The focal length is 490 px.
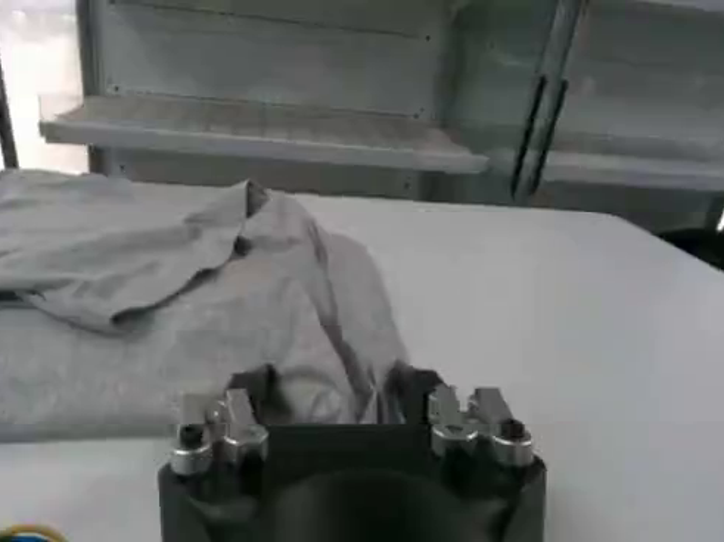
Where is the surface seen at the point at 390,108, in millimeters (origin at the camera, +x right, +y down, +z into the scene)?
(73, -447, 1360)

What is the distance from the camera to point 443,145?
1.133 meters

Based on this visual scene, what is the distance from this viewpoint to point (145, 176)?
1288mm

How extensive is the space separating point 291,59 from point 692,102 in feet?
3.895

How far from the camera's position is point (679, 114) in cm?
153.0

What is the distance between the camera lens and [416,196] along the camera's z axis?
57.22 inches

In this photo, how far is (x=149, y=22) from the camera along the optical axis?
1159 mm

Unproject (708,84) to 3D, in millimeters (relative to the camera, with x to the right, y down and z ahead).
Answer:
(1004, -541, 1503)

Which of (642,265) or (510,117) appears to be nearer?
(642,265)

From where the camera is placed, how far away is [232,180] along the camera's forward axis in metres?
1.335

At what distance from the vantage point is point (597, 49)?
1394 mm

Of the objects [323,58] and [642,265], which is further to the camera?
[323,58]

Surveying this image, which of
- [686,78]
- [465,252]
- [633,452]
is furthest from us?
[686,78]

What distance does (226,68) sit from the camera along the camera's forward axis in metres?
1.238

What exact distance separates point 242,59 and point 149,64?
9.20 inches

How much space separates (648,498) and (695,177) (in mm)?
1248

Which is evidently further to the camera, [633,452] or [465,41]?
[465,41]

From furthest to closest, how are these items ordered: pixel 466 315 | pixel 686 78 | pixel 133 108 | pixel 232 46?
1. pixel 686 78
2. pixel 232 46
3. pixel 133 108
4. pixel 466 315

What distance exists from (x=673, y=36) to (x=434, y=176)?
29.61 inches

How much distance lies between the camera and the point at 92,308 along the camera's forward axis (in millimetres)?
240

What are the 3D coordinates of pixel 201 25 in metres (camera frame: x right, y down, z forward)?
(-0.399, -0.606, 1.183)

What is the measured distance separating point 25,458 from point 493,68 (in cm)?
114.1

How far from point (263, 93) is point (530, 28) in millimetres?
666
